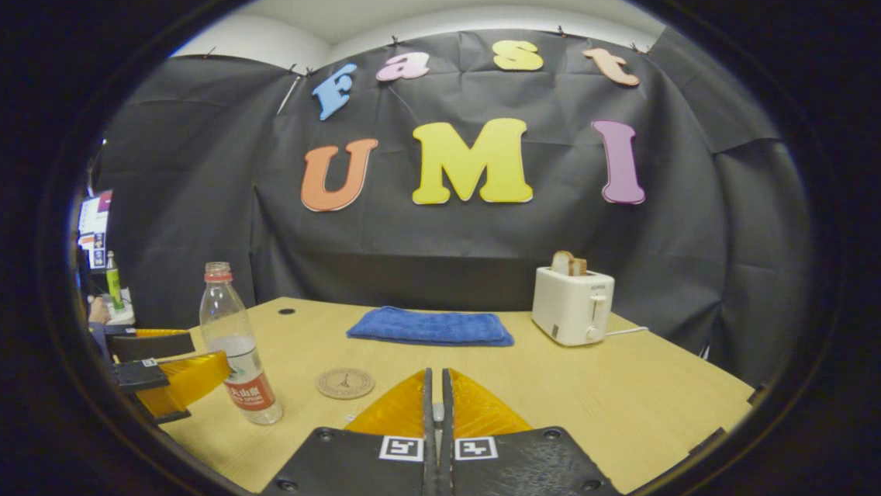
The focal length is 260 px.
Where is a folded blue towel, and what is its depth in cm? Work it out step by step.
Location: (429, 326)
Edges: (356, 322), (509, 332)
Apparent span = sqrt((509 - 356)**2 + (332 - 322)**2) = 153 px
Physical span ~ 35.2 cm
Distance = focal length * physical span / apparent span = 260 * 35.2 / 153 = 59.8 cm
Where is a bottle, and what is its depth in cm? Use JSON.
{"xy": [240, 356], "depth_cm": 19.2}
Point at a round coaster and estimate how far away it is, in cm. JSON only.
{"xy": [346, 381], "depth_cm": 34.4}
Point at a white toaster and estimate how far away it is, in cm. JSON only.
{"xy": [571, 306], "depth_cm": 46.5}
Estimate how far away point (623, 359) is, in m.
0.373
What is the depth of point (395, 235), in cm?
78.7
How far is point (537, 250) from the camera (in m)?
0.679
